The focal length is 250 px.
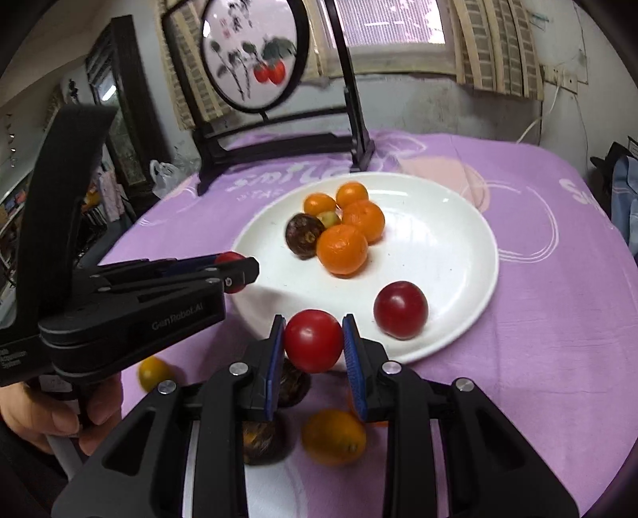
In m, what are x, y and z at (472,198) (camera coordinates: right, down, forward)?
(0.195, -0.078, 0.254)

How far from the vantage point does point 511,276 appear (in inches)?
6.86

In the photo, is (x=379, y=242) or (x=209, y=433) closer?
(x=209, y=433)

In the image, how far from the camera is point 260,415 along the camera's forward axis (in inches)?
2.55

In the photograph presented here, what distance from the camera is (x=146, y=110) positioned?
40.63 inches

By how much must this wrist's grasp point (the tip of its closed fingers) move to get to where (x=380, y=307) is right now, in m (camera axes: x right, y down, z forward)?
(0.043, -0.006, 0.030)

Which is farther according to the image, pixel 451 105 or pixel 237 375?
pixel 451 105

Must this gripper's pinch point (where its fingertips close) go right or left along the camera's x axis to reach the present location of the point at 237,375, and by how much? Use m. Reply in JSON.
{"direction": "left", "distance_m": 0.027}

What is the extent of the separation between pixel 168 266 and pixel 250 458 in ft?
0.45

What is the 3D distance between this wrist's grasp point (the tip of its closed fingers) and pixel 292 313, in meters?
0.08

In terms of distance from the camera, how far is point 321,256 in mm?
217

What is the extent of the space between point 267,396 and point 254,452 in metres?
0.09

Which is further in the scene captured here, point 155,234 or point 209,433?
point 155,234

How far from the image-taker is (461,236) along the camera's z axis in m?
0.21

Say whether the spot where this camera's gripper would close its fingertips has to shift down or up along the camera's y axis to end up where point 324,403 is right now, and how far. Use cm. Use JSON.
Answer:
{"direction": "down", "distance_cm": 6.4}

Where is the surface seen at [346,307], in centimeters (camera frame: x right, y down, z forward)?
(2.5, 3.9, 20.1)

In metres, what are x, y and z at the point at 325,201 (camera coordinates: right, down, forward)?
(0.011, -0.068, 0.276)

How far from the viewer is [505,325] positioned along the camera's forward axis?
150mm

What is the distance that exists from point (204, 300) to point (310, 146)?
1.286 feet

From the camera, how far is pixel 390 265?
8.76 inches

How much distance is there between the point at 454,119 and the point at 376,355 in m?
1.03

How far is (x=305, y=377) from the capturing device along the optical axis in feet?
0.53

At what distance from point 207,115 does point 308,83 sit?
503 mm

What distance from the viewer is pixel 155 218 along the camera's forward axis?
1.401 ft

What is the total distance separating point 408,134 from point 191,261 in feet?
1.56

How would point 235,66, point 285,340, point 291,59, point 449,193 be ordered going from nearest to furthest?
1. point 285,340
2. point 449,193
3. point 291,59
4. point 235,66

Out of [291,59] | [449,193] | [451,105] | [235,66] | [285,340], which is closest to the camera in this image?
[285,340]
